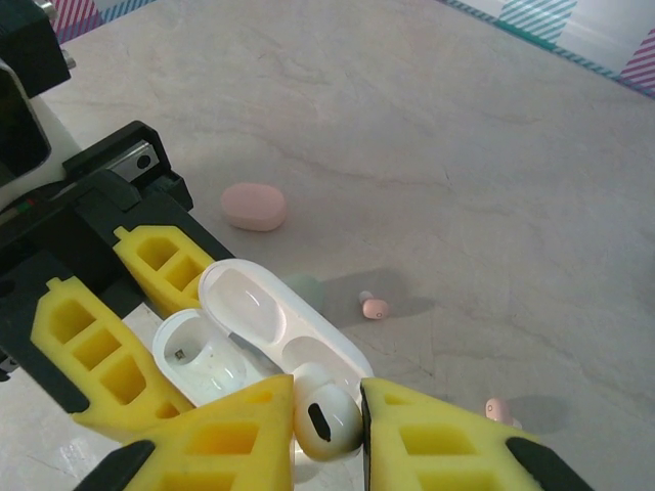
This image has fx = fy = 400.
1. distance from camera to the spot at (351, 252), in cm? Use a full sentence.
The estimated depth of the spot at (351, 252) from the camera is 36.4 centimetres.
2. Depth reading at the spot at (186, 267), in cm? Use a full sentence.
From the viewpoint of this photo, the spot at (186, 267) is 13.0 centimetres away.
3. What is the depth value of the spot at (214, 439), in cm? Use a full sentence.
From where the picture was taken, the spot at (214, 439) is about 7.1 centimetres away.
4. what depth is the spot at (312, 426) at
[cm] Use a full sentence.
The camera depth at the spot at (312, 426) is 8.2 centimetres.
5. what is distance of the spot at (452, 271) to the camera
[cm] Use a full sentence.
The camera's distance to the spot at (452, 271) comes out to 35.1 centimetres.
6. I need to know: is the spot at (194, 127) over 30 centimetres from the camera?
yes
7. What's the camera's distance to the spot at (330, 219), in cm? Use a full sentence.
The camera's distance to the spot at (330, 219) comes out to 38.3 centimetres.
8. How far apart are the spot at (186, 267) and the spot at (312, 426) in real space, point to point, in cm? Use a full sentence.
The spot at (312, 426) lies at a distance from the spot at (186, 267) of about 7.0 centimetres.
